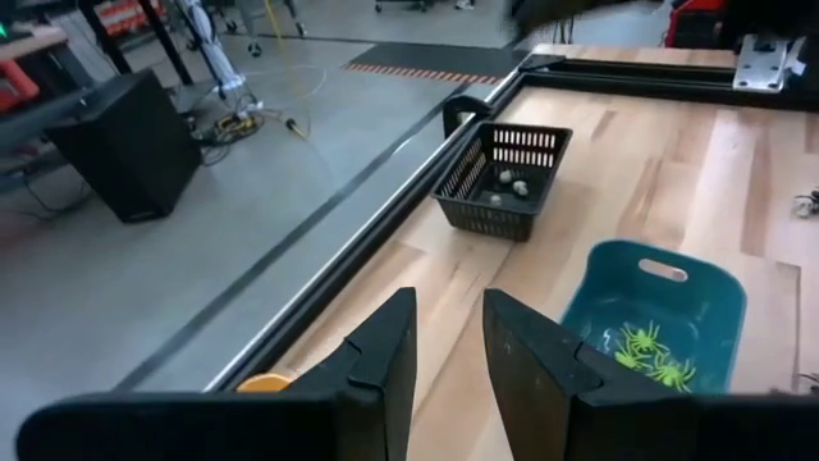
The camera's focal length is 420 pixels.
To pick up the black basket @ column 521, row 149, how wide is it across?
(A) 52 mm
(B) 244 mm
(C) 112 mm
(C)
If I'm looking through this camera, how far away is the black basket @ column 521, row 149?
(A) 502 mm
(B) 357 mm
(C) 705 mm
(A)
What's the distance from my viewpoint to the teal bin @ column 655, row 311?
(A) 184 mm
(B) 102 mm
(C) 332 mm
(C)
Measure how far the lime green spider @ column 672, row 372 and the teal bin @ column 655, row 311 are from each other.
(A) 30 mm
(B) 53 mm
(B)
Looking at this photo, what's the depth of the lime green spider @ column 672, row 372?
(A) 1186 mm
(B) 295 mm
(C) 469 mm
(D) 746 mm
(B)
